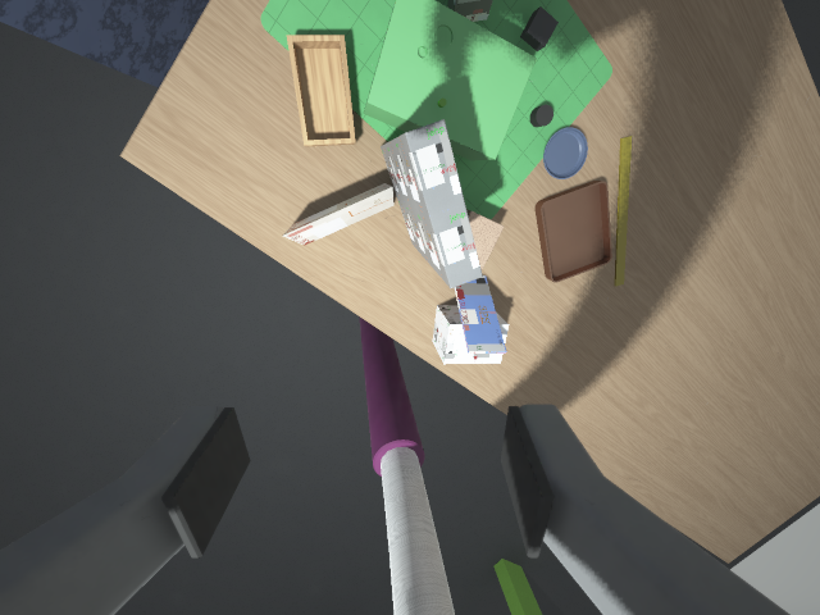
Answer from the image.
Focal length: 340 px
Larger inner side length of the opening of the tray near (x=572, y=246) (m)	0.12 metres
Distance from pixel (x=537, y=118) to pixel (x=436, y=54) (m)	0.16 metres
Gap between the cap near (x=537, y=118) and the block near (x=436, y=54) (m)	0.05 metres
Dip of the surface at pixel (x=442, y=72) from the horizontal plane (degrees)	0°
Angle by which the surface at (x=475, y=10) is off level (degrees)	60°
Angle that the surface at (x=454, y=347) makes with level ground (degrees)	1°
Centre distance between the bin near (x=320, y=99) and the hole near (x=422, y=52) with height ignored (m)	0.10 metres
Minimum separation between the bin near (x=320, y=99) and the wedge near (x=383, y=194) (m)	0.05 metres
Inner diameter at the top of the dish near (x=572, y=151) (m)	0.06 metres
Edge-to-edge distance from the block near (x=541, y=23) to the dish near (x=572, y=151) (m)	0.09 metres
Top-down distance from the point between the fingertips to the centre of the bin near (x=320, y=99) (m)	0.13 metres
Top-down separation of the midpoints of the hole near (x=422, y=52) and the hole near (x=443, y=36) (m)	0.02 metres
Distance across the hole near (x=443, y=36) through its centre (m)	0.02 metres
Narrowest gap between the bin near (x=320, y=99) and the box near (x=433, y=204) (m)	0.03 metres
